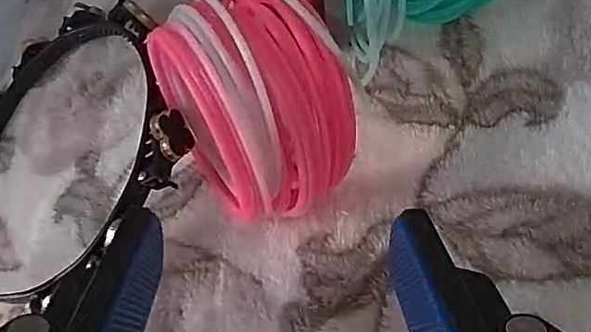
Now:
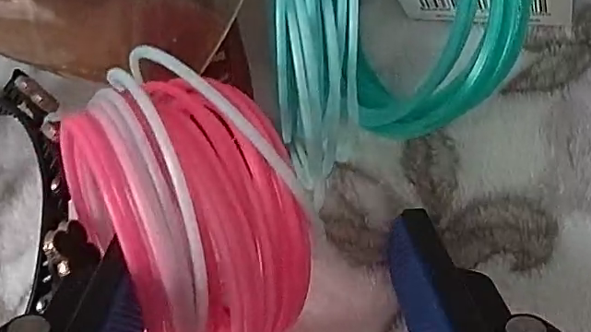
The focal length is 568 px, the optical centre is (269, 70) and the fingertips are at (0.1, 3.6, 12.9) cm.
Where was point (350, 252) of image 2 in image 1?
[397, 113]
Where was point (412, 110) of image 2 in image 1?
[443, 0]
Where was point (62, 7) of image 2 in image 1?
out of view
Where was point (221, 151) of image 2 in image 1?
[288, 47]
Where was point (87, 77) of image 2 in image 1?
out of view
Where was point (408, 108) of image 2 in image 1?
out of view
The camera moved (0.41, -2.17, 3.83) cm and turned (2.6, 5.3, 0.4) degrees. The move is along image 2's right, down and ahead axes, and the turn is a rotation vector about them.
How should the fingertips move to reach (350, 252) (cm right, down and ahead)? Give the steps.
Match in image 1: (397, 113)
Lens distortion: small
With the camera's turn undone = (397, 113) rotated by (-2.6, -5.3, -0.4) degrees = (344, 137)
Shift in y = 137 - 252 = -115 px
Pixels from centre = 137 - 70 = 67 px
Depth = (focal length * move down - pixels from centre * move ahead) / shift = (568 * (-2.17) - 67 * 3.83) / (-115) = (-1232.56 - 256.61) / (-115) = -1489.17 / (-115) = 12.9 cm
Right of the camera ≈ 2.0 cm
Down from the camera ≈ 4.3 cm
From the fingertips = (right, down, depth) - fingertips = (2.0, 4.3, 12.9) - (0.1, 3.6, 12.9) = (1.9, 0.7, 0.0) cm
If I closed now, would that point be between the fingertips? yes
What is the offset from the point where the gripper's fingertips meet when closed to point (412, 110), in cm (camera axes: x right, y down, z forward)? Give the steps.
Match in image 1: (443, 0)
Lens distortion: small
With the camera's turn undone = (443, 0) rotated by (-2.6, -5.3, -0.4) degrees = (386, 26)
Shift in y = 26 - 110 = -84 px
Pixels from centre = 26 - 70 = -44 px
Depth = (focal length * move down - pixels from centre * move ahead) / shift = (568 * (-2.17) - (-44) * 3.83) / (-84) = (-1232.56 - (-168.52)) / (-84) = -1064.04 / (-84) = 12.7 cm
Right of the camera = (x - centre x) * depth / focal length = (412 - 269) * 12.7 / 568 = 3.2 cm
Down from the camera = (y - centre y) * depth / focal length = (110 - 70) * 12.7 / 568 = 0.9 cm
From the fingertips = (right, down, depth) - fingertips = (3.2, 0.9, 12.7) - (0.1, 3.6, 12.9) = (3.1, -2.7, -0.2) cm
If I closed now, would that point be between the fingertips? no
